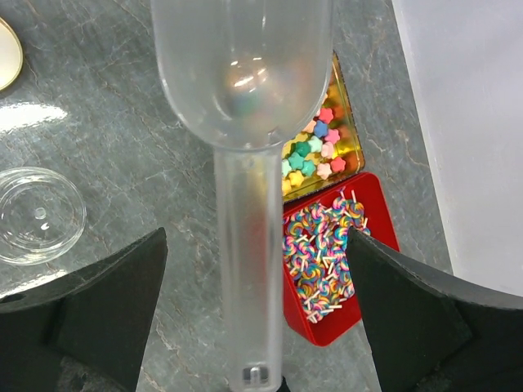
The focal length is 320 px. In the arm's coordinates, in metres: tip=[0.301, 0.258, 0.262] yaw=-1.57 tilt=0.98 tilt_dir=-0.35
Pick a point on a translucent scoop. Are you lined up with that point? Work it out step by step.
Translucent scoop: pixel (243, 64)
Going straight down, the gripper lands at: (256, 241)
Gap right in the image ≈ -0.016 m
Gap up in the image ≈ 0.071 m
Image right, in the arm's axes = (cos(yaw), sin(yaw)) = (cos(-1.57), sin(-1.57)) = (0.001, -1.000)
Image up, in the arm's axes = (-sin(yaw), cos(yaw)) = (1.000, 0.001)
Move = gap right × image right + gap up × image up = -0.016 × (0.001, -1.000) + 0.071 × (1.000, 0.001) = (0.071, 0.016) m
Target = tip + move = (0.301, 0.258) + (0.071, 0.016) = (0.372, 0.274) m
Distance to move = √(0.071² + 0.016²) = 0.073 m
Lined up (within 0.02 m)? 0.073 ≥ 0.02, so no
